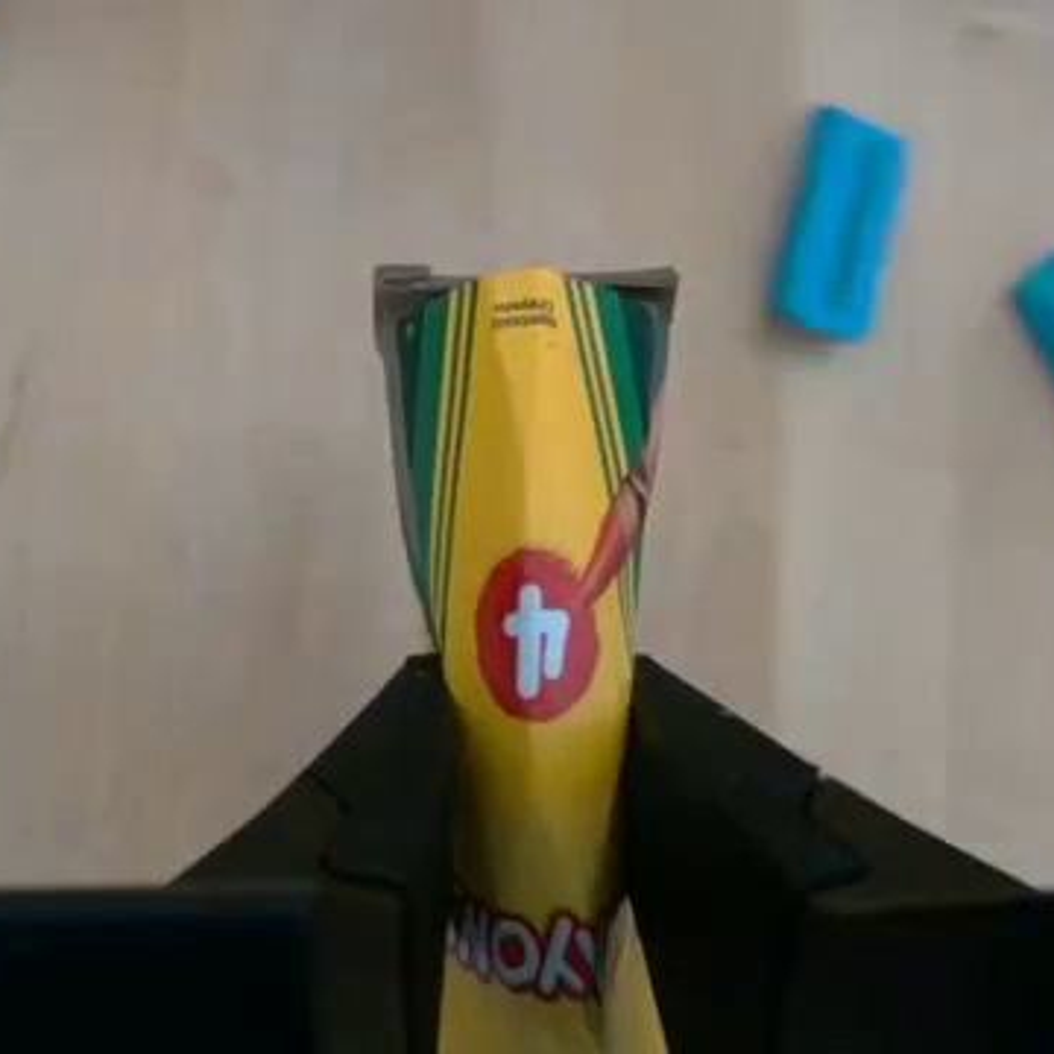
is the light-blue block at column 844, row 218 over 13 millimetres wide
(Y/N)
Y
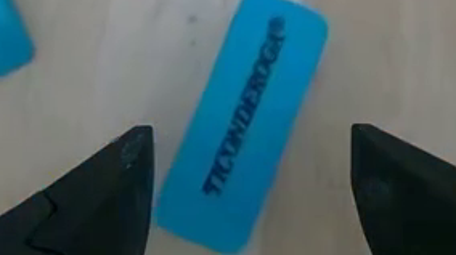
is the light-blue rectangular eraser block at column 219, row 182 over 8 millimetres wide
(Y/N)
Y
